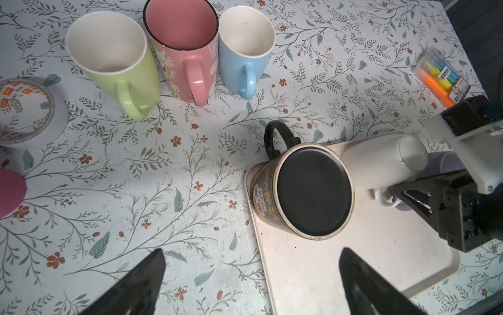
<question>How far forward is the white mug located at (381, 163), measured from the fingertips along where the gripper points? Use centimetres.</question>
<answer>roughly 18.3 centimetres</answer>
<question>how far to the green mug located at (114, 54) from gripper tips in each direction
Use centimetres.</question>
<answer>19.0 centimetres to the left, 9.8 centimetres up and 22.4 centimetres forward</answer>
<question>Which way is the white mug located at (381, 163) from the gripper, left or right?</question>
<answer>right</answer>
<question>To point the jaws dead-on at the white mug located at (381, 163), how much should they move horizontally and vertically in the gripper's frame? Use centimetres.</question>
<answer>20.9 centimetres to the right and 4.6 centimetres down</answer>
